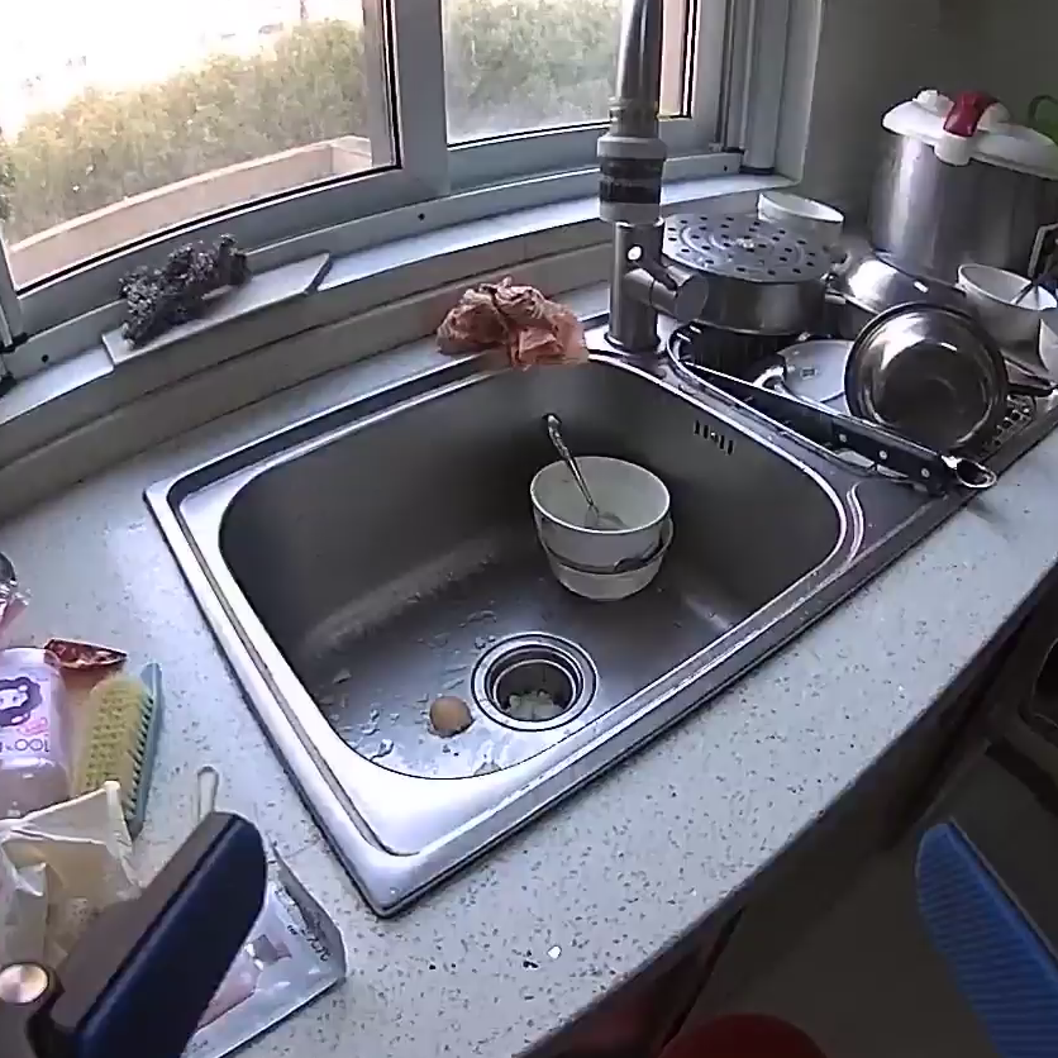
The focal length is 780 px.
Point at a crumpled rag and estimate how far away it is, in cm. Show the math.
Position in the image: (510, 320)
Edge pixels: (449, 310), (584, 339)
Span in pixels = √((584 − 449)² + (339 − 310)²) = 138 px
Actual span ≈ 12.9 cm
Distance = focal length × actual span ÷ span in pixels = 780 × 12.9 ÷ 138 = 72.9 cm
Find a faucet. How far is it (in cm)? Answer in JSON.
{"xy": [637, 156], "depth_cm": 41.8}
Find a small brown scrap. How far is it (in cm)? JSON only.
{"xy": [448, 715], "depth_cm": 64.0}
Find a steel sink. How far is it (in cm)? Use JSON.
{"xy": [270, 495], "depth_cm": 58.4}
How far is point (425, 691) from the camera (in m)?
0.661
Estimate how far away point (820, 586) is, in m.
0.471
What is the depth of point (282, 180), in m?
0.662
